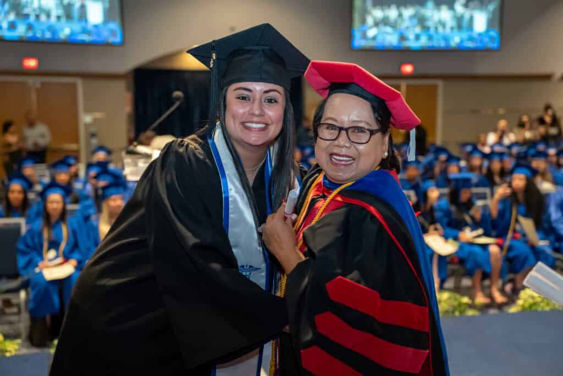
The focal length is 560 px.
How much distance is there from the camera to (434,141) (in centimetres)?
1386

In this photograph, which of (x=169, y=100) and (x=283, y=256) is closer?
(x=283, y=256)

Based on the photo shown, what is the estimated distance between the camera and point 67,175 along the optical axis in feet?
24.1

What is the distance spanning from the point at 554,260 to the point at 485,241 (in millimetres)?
748

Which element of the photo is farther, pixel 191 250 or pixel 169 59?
pixel 169 59

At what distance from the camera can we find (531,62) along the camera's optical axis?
12953mm

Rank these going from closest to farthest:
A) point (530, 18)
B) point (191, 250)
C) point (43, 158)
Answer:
point (191, 250), point (43, 158), point (530, 18)

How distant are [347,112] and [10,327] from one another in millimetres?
4389

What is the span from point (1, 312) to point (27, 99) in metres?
7.65

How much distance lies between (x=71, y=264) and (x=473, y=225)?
409 centimetres

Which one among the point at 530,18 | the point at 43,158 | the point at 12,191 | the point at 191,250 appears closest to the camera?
the point at 191,250

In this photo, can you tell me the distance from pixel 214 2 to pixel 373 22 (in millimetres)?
3331

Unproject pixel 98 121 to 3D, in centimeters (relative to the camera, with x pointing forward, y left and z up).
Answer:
(1169, 385, 139)

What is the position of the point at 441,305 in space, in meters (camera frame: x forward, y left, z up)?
(3.96, -1.14, -0.84)

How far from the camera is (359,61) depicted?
11.9 metres

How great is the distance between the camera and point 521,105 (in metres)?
14.0

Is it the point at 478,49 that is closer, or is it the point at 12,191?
the point at 12,191

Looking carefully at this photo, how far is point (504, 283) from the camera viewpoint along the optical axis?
5.72 metres

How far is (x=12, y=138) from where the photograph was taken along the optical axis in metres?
10.4

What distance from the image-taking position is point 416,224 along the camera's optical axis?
1558 mm

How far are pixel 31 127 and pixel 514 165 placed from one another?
8.81 metres

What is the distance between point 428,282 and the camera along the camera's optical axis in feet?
4.97

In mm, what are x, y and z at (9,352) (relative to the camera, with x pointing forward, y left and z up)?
(3232, 1580, -955)
